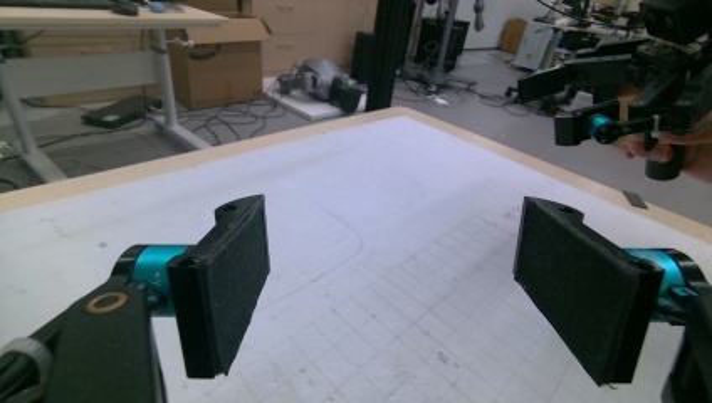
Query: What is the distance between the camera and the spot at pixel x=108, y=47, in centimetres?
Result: Depth: 157.2cm.
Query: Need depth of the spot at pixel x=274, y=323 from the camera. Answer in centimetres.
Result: Its depth is about 25.5cm.
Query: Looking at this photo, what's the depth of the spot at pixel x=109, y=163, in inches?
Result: It's about 63.7in away.
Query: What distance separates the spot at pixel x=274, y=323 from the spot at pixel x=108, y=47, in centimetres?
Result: About 182.7cm apart.
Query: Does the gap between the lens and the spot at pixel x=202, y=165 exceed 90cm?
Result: No.
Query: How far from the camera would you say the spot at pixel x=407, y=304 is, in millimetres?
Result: Estimated at 285mm.
